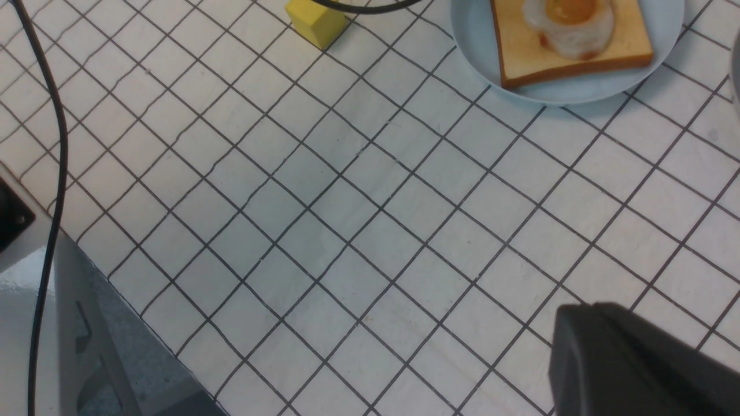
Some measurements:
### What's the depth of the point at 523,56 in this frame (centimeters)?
Approx. 42.9 cm.

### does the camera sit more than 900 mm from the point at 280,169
No.

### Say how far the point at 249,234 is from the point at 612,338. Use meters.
Approx. 0.384 m.

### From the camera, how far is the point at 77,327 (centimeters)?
Approx. 45.6 cm.

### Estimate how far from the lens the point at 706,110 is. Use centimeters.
Approx. 41.2 cm.

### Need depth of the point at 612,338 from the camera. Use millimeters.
Approx. 94 mm.

